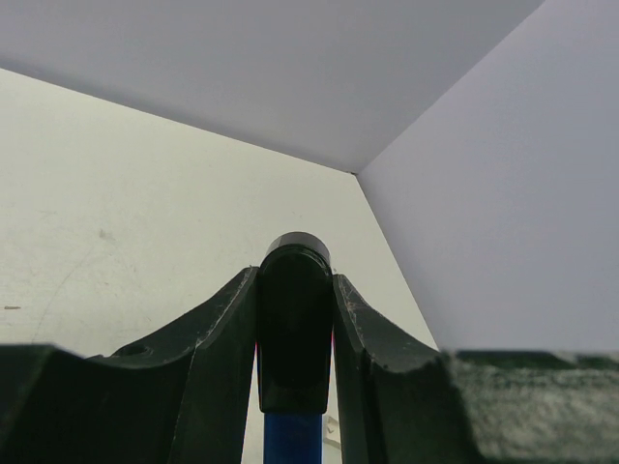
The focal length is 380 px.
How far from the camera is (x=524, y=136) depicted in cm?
73.7

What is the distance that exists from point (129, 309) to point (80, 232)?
11.2 cm

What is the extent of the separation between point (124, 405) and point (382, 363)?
39mm

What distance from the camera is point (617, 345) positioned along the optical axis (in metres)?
0.61

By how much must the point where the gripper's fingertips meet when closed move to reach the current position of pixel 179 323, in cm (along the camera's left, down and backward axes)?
(2.6, 0.4, 5.8)

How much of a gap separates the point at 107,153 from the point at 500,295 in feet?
2.42

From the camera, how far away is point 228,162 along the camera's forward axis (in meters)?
0.70

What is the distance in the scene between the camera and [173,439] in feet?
0.22

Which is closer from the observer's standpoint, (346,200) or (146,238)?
(146,238)

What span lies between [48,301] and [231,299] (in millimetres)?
373

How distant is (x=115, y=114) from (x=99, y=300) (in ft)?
1.06

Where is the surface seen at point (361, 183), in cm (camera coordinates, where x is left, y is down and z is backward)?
(-14.4, -14.3, -102.3)

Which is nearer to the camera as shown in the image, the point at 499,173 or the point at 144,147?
the point at 144,147

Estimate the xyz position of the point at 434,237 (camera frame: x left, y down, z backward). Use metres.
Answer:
(-0.287, 0.002, -0.857)

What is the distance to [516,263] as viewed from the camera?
73.0 centimetres

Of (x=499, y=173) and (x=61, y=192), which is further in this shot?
(x=499, y=173)

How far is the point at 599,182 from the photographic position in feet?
2.12

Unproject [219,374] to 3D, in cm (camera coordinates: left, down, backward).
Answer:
(2.1, 3.2, -8.8)

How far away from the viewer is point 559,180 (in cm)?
68.9

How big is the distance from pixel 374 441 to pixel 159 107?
0.70 meters

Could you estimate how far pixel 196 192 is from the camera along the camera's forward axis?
1.993 ft

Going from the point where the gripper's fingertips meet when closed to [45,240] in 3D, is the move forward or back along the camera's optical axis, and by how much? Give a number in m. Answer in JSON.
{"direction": "forward", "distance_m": 0.270}

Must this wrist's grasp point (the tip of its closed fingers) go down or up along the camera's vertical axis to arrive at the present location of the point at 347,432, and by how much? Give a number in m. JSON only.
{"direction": "down", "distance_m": 0.030}

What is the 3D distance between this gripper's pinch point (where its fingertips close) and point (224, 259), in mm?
432

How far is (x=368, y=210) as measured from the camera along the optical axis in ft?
3.08

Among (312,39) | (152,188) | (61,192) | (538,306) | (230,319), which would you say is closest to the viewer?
(230,319)

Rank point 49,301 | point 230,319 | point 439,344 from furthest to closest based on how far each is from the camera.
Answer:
point 439,344 > point 49,301 > point 230,319
